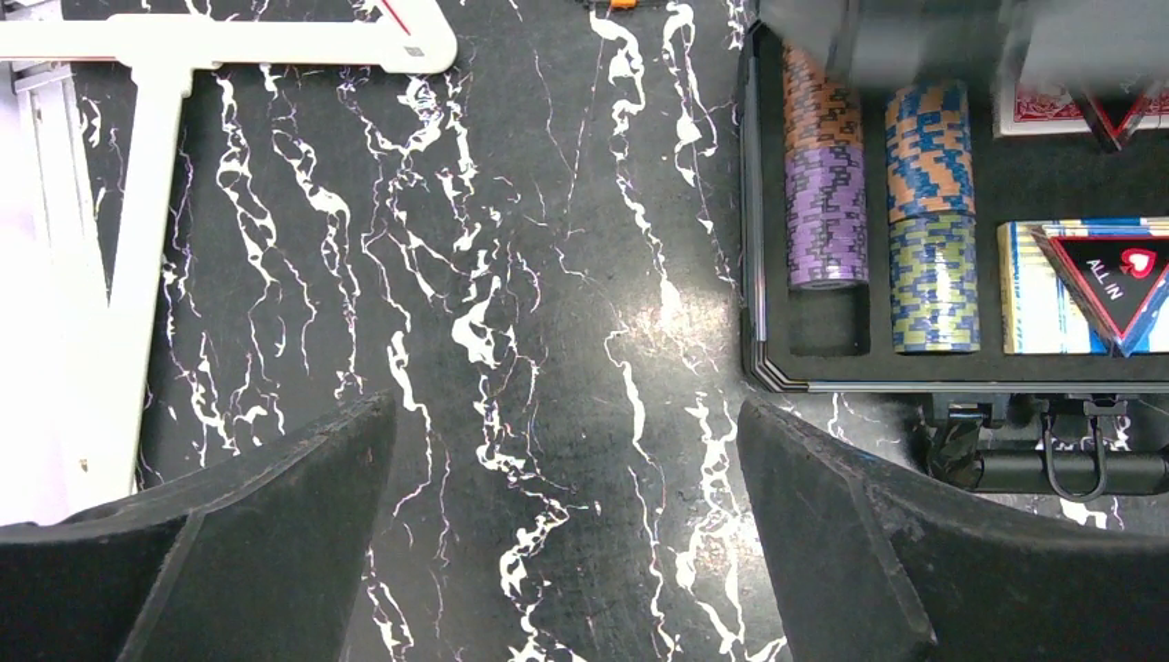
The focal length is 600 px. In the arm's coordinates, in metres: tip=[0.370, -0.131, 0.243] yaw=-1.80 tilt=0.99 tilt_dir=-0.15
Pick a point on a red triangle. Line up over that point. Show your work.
Red triangle: at (1124, 283)
Going straight down, the gripper lands at: (613, 404)
Error right in the image ≈ 0.243 m
Error up in the image ≈ 0.057 m
Image right, in the arm's axes = (cos(yaw), sin(yaw)) = (cos(-1.80), sin(-1.80)) = (-0.227, -0.974)
Image up, in the arm's axes = (-sin(yaw), cos(yaw)) = (0.974, -0.227)
Move = error right × image right + error up × image up = 0.243 × (-0.227, -0.974) + 0.057 × (0.974, -0.227) = (0.000, -0.250) m
Goal = tip + move = (0.370, -0.131) + (0.000, -0.250) = (0.370, -0.381) m
Distance to move = √(0.000² + (-0.250)²) = 0.250 m
Lined up before moving (within 0.02 m)? 0.250 ≥ 0.02, so no
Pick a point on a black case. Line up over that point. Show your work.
Black case: at (751, 276)
Going straight down, the gripper lands at: (613, 404)
Error right in the image ≈ 0.078 m
Error up in the image ≈ 0.070 m
Image right, in the arm's axes = (cos(yaw), sin(yaw)) = (cos(-1.80), sin(-1.80)) = (-0.227, -0.974)
Image up, in the arm's axes = (-sin(yaw), cos(yaw)) = (0.974, -0.227)
Move = error right × image right + error up × image up = 0.078 × (-0.227, -0.974) + 0.070 × (0.974, -0.227) = (0.050, -0.092) m
Goal = tip + move = (0.370, -0.131) + (0.050, -0.092) = (0.420, -0.223) m
Distance to move = √(0.050² + (-0.092)²) = 0.105 m
Lined up before moving (within 0.02 m)? 0.105 ≥ 0.02, so no
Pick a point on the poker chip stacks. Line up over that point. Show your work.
Poker chip stacks: at (827, 193)
Going straight down, the gripper lands at: (613, 404)
Error right in the image ≈ 0.112 m
Error up in the image ≈ 0.105 m
Image right, in the arm's axes = (cos(yaw), sin(yaw)) = (cos(-1.80), sin(-1.80)) = (-0.227, -0.974)
Image up, in the arm's axes = (-sin(yaw), cos(yaw)) = (0.974, -0.227)
Move = error right × image right + error up × image up = 0.112 × (-0.227, -0.974) + 0.105 × (0.974, -0.227) = (0.077, -0.133) m
Goal = tip + move = (0.370, -0.131) + (0.077, -0.133) = (0.447, -0.264) m
Distance to move = √(0.077² + (-0.133)²) = 0.154 m
Lined up before moving (within 0.02 m)? 0.154 ≥ 0.02, so no
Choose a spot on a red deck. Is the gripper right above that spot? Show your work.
Red deck: at (1048, 104)
Going straight down, the gripper lands at: (613, 404)
Error right in the image ≈ 0.222 m
Error up in the image ≈ 0.149 m
Image right, in the arm's axes = (cos(yaw), sin(yaw)) = (cos(-1.80), sin(-1.80)) = (-0.227, -0.974)
Image up, in the arm's axes = (-sin(yaw), cos(yaw)) = (0.974, -0.227)
Move = error right × image right + error up × image up = 0.222 × (-0.227, -0.974) + 0.149 × (0.974, -0.227) = (0.095, -0.250) m
Goal = tip + move = (0.370, -0.131) + (0.095, -0.250) = (0.465, -0.381) m
Distance to move = √(0.095² + (-0.250)²) = 0.267 m
Lined up (within 0.02 m)? 0.267 ≥ 0.02, so no
